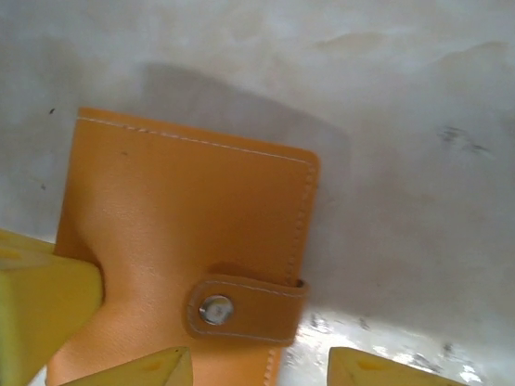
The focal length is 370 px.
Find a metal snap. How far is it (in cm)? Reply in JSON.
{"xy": [215, 310], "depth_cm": 11.4}
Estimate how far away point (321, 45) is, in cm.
12.2
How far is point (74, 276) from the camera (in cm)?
10.2
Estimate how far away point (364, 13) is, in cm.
11.7
